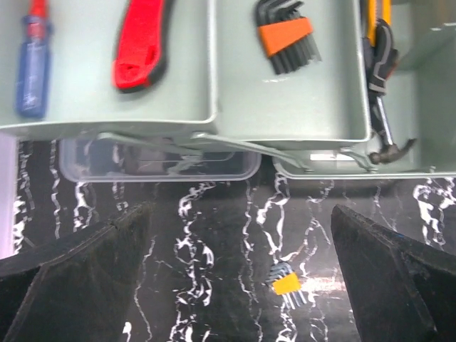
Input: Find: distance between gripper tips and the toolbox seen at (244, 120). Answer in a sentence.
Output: Measured at the fingertips, my distance to the toolbox seen at (244, 120) is 6.8 in.
